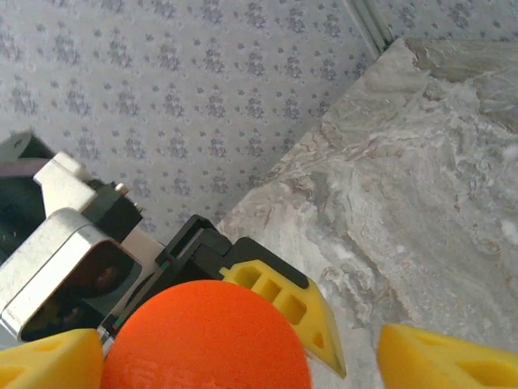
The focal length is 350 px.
the orange cap offset left or right	left by 0.8 cm
the orange cap depth estimate	8.0 cm
